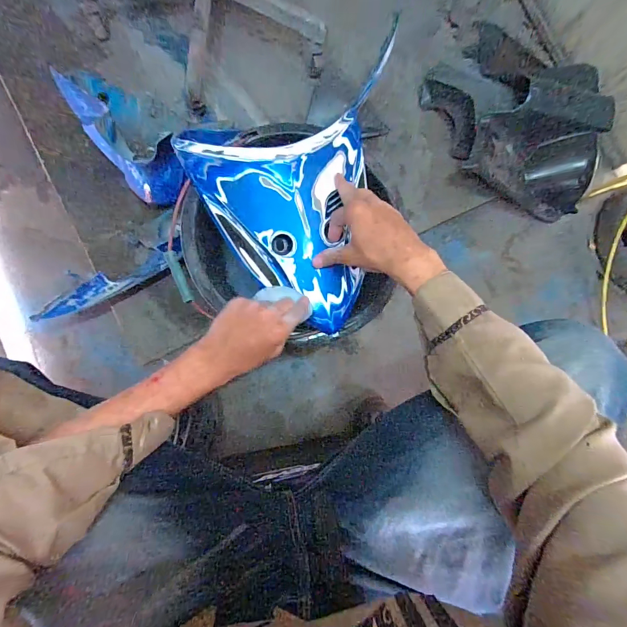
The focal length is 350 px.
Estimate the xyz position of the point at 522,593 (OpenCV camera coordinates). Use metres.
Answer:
(0.157, 0.209, 0.258)

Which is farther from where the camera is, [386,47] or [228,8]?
[228,8]

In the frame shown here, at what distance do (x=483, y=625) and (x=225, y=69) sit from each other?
1.052 m

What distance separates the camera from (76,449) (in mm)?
299

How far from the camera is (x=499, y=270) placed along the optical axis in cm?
84.2

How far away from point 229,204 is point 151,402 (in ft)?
0.906

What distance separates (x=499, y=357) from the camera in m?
0.327

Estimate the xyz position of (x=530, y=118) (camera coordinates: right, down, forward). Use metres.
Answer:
(0.480, -0.431, 0.779)

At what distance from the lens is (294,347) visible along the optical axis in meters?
0.760

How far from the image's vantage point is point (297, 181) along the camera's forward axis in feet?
1.559

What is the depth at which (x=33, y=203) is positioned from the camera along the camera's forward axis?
781 mm

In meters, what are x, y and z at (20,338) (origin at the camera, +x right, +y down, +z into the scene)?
(-0.567, 0.050, 0.694)

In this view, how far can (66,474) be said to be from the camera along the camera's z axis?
0.947ft

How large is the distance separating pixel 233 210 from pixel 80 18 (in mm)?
693

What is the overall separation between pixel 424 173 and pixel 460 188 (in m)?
0.091

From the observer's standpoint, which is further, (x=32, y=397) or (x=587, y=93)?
(x=587, y=93)

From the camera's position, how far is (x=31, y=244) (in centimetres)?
77.5

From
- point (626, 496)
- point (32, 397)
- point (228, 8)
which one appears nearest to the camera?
point (626, 496)

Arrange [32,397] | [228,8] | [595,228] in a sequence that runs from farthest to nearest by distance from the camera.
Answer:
[595,228] > [228,8] > [32,397]

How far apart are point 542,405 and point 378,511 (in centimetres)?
22.0

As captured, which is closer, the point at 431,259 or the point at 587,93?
the point at 431,259

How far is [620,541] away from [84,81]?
3.431 feet

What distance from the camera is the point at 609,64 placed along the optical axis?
843mm
